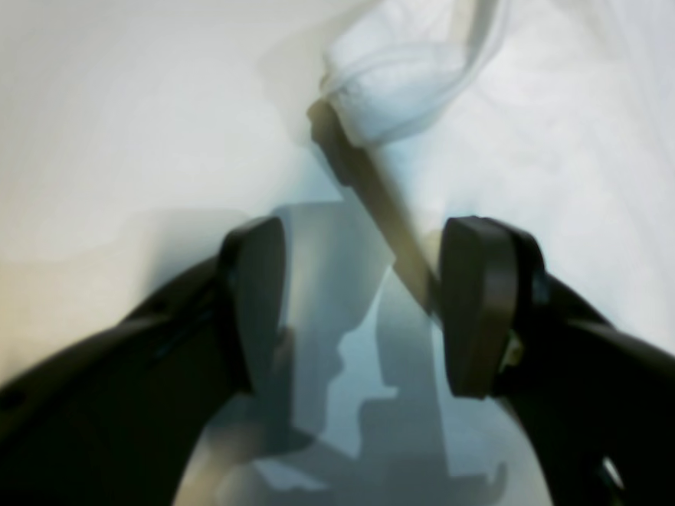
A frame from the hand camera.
**Question:** How far apart, point to point, are the surface at 120,238 and the surface at 152,178? A rough figure will do.
**Answer:** 0.02 metres

**Question:** How far from the camera would you say the surface at 3,138 is?
[A] 0.12 metres [B] 0.05 metres
**Answer:** [A] 0.12 metres

**Question:** distance the surface at 273,24 and the surface at 281,466
[A] 0.26 metres [B] 0.47 metres [C] 0.08 metres [D] 0.14 metres
**Answer:** [D] 0.14 metres

**Question:** Assess if the surface at 67,253 is at a larger distance from the camera than the surface at 164,357.
[A] Yes [B] No
**Answer:** [A] Yes

**Question:** Give me the range from the camera to the surface at 273,24.
[A] 0.03 metres [B] 0.14 metres [C] 0.01 metres [D] 0.06 metres
**Answer:** [B] 0.14 metres

**Question:** How far off is the surface at 281,466 from whoever took this picture?
[A] 0.10 metres [B] 0.14 metres [C] 0.05 metres [D] 0.07 metres
**Answer:** [B] 0.14 metres

